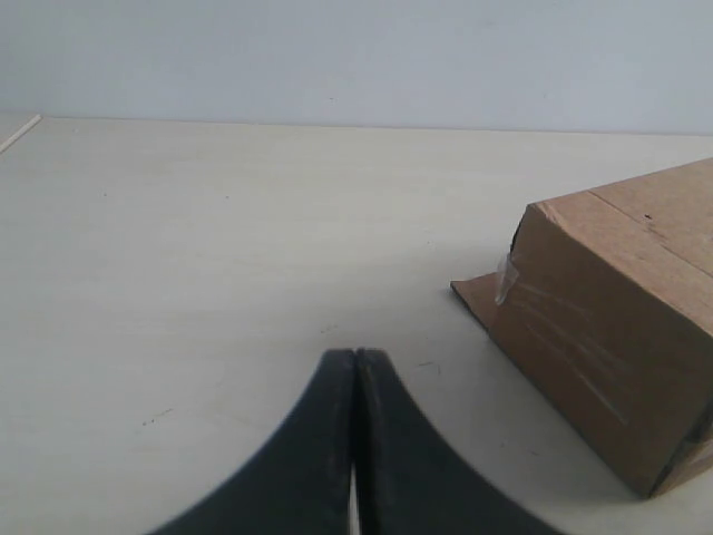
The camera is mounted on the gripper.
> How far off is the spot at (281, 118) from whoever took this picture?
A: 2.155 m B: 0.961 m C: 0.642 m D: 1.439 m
C: 0.642 m
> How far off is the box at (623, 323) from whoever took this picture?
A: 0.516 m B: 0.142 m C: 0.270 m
C: 0.270 m
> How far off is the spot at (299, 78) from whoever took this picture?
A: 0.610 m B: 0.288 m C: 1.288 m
A: 0.610 m
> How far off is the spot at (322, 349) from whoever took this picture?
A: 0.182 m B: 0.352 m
B: 0.352 m
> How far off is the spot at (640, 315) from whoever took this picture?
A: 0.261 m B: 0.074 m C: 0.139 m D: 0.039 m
A: 0.261 m
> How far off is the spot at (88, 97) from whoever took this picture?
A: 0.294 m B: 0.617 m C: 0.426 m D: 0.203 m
B: 0.617 m
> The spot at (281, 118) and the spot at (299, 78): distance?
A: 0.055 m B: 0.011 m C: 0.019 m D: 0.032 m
A: 0.055 m
